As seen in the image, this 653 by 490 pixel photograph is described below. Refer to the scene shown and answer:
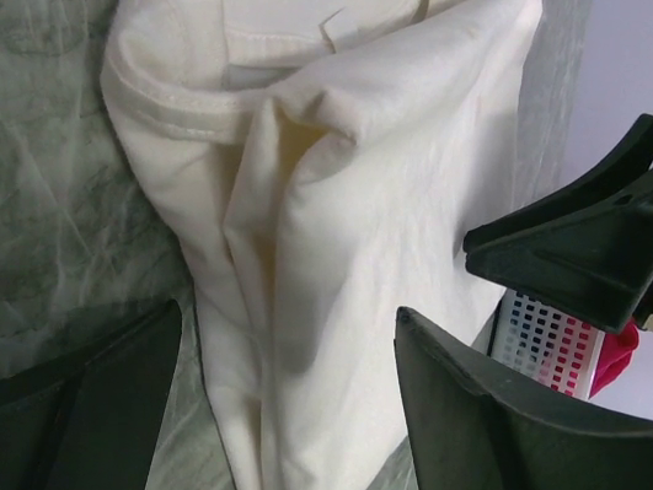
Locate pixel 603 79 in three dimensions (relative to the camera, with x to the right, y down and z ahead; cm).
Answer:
(37.3, -22.4, 66.9)

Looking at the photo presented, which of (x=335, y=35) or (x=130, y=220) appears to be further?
(x=335, y=35)

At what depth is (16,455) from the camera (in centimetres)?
6.5

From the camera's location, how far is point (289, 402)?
0.520ft

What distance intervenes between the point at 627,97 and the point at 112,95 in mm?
728

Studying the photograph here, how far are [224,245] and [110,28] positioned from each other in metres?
0.061

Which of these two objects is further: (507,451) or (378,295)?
(378,295)

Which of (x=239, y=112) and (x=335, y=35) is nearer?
(x=239, y=112)

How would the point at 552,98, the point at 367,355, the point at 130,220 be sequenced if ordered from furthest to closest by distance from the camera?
the point at 552,98, the point at 367,355, the point at 130,220

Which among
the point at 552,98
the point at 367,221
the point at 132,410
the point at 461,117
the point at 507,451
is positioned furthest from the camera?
the point at 552,98

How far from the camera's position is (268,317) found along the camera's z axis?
0.146 metres

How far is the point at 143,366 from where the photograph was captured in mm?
116

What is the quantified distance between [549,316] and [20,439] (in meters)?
0.511

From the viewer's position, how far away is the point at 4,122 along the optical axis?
0.100 metres

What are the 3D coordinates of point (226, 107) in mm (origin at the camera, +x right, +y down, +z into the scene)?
(-23, -32, 112)

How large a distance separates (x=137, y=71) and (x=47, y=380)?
0.220 feet

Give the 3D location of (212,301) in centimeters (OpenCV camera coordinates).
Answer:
(-3.6, 1.8, 15.1)

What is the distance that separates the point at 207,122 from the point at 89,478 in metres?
0.080

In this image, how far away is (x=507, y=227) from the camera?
11.06 inches

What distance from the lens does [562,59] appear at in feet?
1.820

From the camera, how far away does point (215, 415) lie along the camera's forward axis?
0.178m

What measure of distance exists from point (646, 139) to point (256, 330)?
9.40 inches

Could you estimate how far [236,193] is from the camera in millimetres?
125
